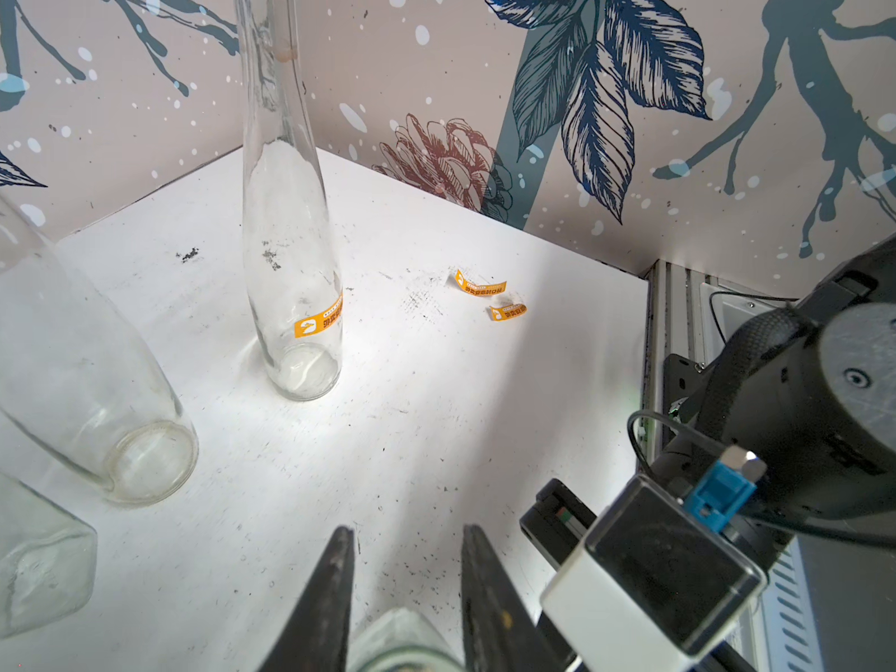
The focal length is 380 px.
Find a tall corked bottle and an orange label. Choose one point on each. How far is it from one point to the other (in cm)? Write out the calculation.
Tall corked bottle: pixel (291, 262), depth ≈ 26.2 cm
Orange label: pixel (317, 323), depth ≈ 30.0 cm
Gap across the image ≈ 4.0 cm
Depth gap = 30.0 − 26.2 = 3.8 cm
Distance = √(gap across the image² + depth gap²) = √(4.0² + 3.8²) = 5.5 cm
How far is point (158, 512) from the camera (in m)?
0.300
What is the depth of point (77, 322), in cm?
18.3
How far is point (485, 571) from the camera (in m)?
0.073
